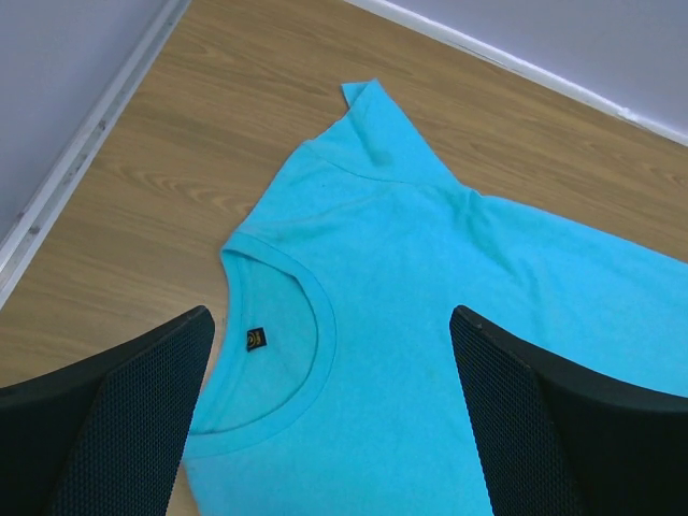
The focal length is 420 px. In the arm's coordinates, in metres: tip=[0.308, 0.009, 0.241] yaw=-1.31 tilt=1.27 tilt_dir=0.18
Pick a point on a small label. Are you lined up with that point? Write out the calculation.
Small label: at (256, 341)
Going straight down, the gripper lands at: (275, 383)
Offset right in the picture: about -0.018 m
Offset up in the picture: about 0.033 m
Picture right, in the arm's axes = (cos(yaw), sin(yaw)) = (cos(-1.31), sin(-1.31)) = (0.258, -0.966)
Picture up, in the arm's axes = (-sin(yaw), cos(yaw)) = (0.966, 0.258)
Move = offset right * picture right + offset up * picture up = -0.018 * (0.258, -0.966) + 0.033 * (0.966, 0.258) = (0.027, 0.026) m
Target = tip + move = (0.308, 0.009) + (0.027, 0.026) = (0.335, 0.035) m
Distance to move = sqrt(0.027^2 + 0.026^2) = 0.037 m
Lined up (within 0.02 m)? 0.037 >= 0.02, so no
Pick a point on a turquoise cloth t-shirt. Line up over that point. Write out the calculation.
Turquoise cloth t-shirt: at (340, 416)
Going straight down, the gripper lands at: (275, 383)
Offset right in the picture: about 0.056 m
Offset up in the picture: about -0.026 m
Picture right, in the arm's axes = (cos(yaw), sin(yaw)) = (cos(-1.31), sin(-1.31)) = (0.258, -0.966)
Picture up, in the arm's axes = (-sin(yaw), cos(yaw)) = (0.966, 0.258)
Move = offset right * picture right + offset up * picture up = 0.056 * (0.258, -0.966) + (-0.026) * (0.966, 0.258) = (-0.011, -0.061) m
Target = tip + move = (0.308, 0.009) + (-0.011, -0.061) = (0.297, -0.052) m
Distance to move = sqrt((-0.011)^2 + (-0.061)^2) = 0.062 m
Lined up to begin with (within 0.02 m)? 0.062 >= 0.02, so no
